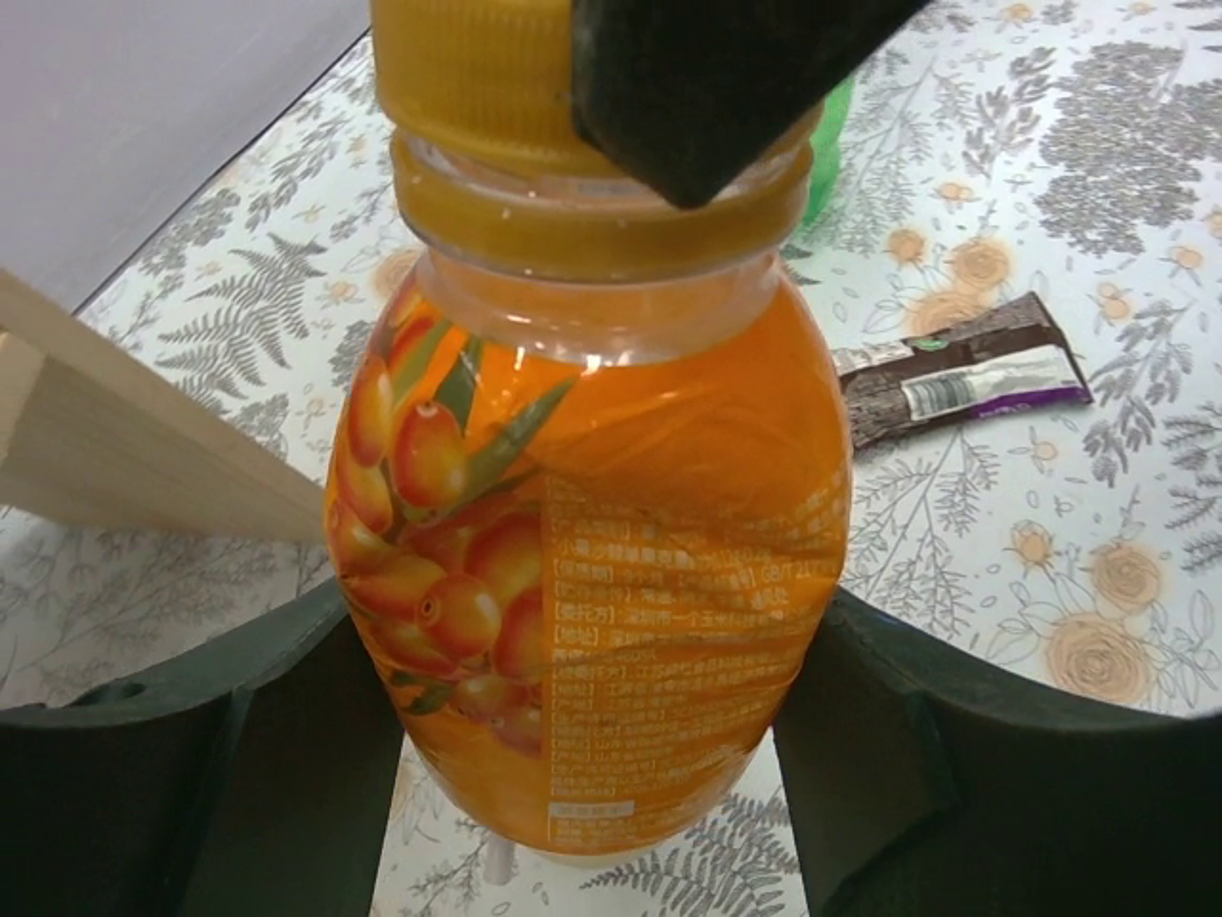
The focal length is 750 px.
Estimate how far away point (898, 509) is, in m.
0.353
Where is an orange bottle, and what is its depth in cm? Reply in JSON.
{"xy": [587, 486], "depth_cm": 7.6}
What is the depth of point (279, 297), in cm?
46.9
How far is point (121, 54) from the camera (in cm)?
46.4
